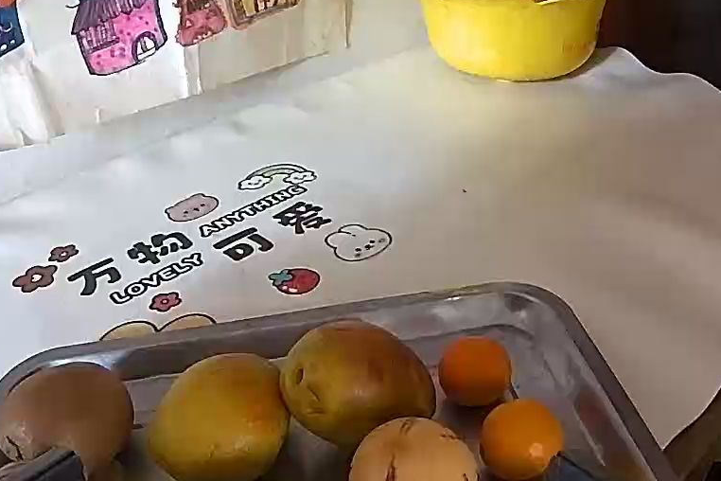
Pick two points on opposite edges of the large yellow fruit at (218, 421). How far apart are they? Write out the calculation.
True size ≈ 5.7 cm
Endpoints: (152, 421), (289, 421)
Size in pixels = 289 - 152 = 137 px
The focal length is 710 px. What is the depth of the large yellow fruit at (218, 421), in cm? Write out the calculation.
Depth = focal length × true size / size in pixels = 710 × 5.7 / 137 = 29.5 cm
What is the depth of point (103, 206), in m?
0.53
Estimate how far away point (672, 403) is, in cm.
31.0
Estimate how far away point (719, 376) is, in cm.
31.9
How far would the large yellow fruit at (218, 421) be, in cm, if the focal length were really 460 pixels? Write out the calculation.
Depth = focal length × true size / size in pixels = 460 × 5.7 / 137 = 19.1 cm
